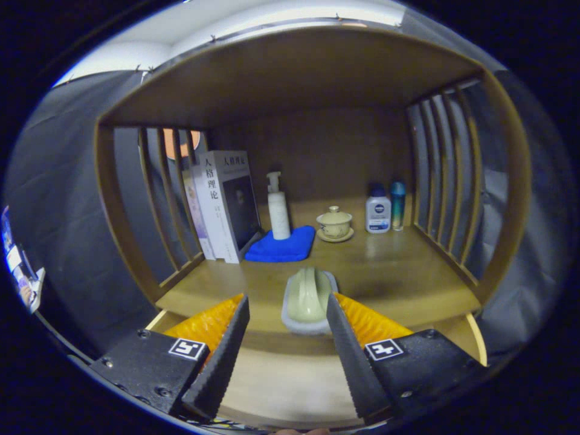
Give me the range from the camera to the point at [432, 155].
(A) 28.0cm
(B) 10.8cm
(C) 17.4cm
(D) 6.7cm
A
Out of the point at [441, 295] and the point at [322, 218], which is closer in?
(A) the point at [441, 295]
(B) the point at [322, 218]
A
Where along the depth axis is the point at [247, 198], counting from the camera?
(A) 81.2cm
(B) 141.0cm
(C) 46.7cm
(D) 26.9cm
C
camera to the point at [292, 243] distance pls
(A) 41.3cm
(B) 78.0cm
A
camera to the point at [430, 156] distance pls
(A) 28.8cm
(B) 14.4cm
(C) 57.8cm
A
